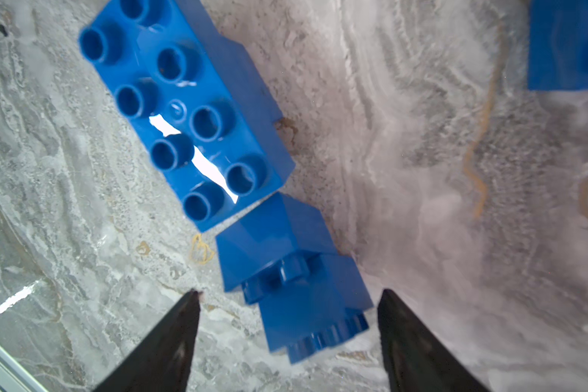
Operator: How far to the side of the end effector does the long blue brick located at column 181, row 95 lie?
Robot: left by 1.1 inches
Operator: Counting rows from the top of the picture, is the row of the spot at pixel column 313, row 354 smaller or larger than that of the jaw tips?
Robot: larger
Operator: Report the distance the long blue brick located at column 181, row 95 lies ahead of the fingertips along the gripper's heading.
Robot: 0.2 inches
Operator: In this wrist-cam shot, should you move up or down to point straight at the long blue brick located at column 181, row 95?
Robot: up
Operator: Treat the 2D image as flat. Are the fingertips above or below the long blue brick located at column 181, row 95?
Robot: below
